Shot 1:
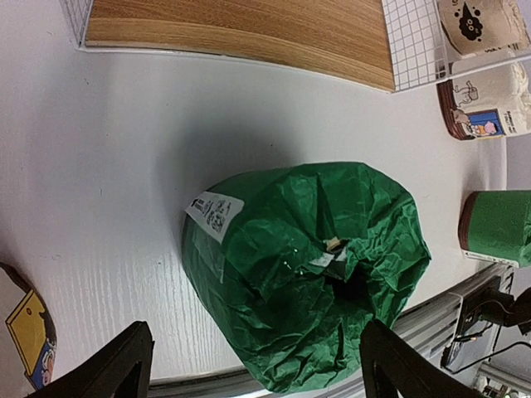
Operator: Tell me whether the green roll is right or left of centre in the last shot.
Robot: right
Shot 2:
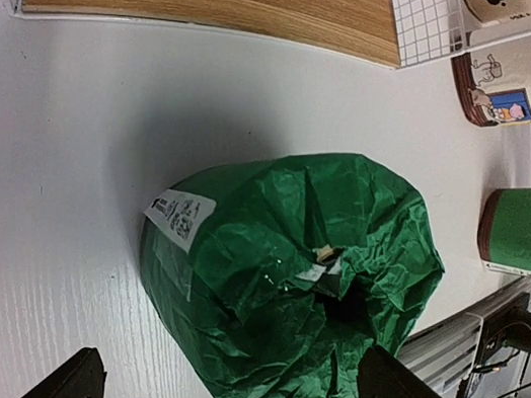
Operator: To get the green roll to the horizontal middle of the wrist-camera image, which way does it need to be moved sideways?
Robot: left
